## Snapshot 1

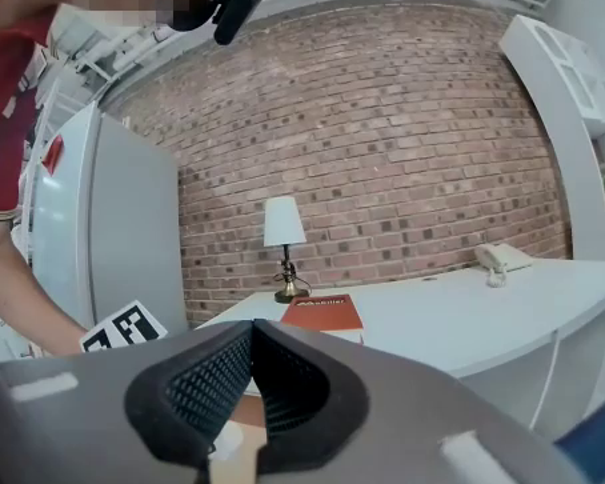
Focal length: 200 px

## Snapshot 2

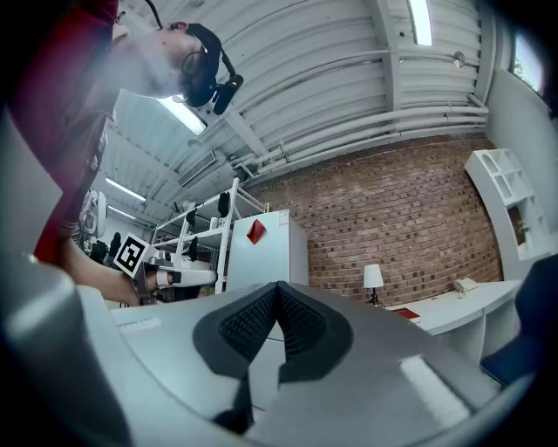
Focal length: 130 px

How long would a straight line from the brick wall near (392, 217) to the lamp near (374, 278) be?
The brick wall near (392, 217) and the lamp near (374, 278) sit about 0.644 metres from each other.
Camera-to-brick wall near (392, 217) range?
The z-distance from the camera to the brick wall near (392, 217) is 1.057 metres.
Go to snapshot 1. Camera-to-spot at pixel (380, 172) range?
The spot at pixel (380, 172) lies at roughly 0.863 metres from the camera.
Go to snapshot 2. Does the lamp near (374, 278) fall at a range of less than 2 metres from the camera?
yes
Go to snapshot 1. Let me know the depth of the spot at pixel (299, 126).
The spot at pixel (299, 126) lies at roughly 0.905 metres from the camera.
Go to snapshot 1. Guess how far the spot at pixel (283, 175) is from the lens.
The spot at pixel (283, 175) sits 0.913 metres from the camera.
